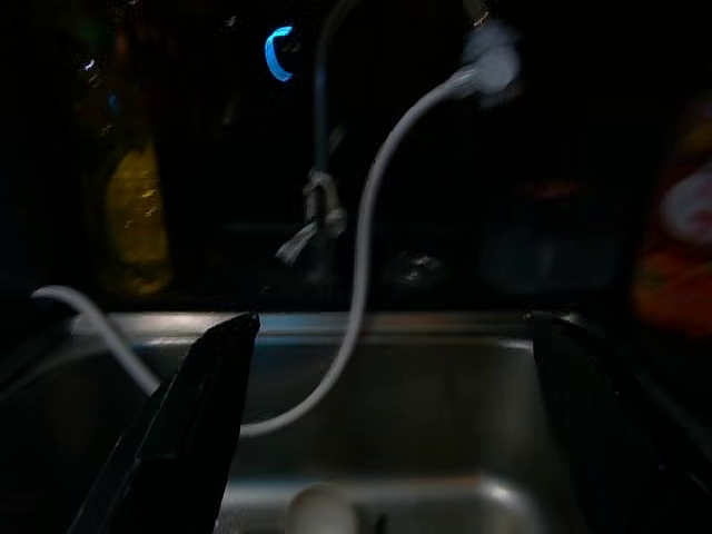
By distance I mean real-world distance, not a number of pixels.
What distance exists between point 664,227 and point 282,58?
392 millimetres

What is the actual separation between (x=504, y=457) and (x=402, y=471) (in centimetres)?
10.9

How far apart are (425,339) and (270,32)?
1.133 feet

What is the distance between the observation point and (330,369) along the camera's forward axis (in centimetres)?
44.0

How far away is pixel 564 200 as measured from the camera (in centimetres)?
44.3

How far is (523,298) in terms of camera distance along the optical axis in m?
0.478

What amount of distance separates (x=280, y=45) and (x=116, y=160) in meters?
0.200

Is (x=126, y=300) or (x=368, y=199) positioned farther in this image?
(x=126, y=300)

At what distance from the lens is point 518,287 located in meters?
0.480

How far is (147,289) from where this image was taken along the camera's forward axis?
0.470m

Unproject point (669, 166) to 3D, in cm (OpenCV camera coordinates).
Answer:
(26.1, -7.6, 37.7)

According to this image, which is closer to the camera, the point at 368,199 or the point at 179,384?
the point at 179,384

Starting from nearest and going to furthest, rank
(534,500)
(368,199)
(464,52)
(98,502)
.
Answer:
(98,502) < (464,52) < (368,199) < (534,500)

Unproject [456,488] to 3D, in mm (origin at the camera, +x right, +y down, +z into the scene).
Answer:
(109, 250, 488)

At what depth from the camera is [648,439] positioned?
0.217ft

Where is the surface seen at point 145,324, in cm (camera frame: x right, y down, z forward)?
(-20.7, 6.5, 44.5)

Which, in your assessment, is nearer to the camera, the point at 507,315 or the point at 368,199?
the point at 368,199

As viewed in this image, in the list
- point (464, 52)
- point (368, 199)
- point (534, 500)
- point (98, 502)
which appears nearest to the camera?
point (98, 502)

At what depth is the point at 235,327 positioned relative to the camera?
93 mm

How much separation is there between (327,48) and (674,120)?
30.2 cm

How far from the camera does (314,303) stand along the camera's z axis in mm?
463

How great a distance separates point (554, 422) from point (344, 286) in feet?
1.301

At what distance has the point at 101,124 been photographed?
16.65 inches
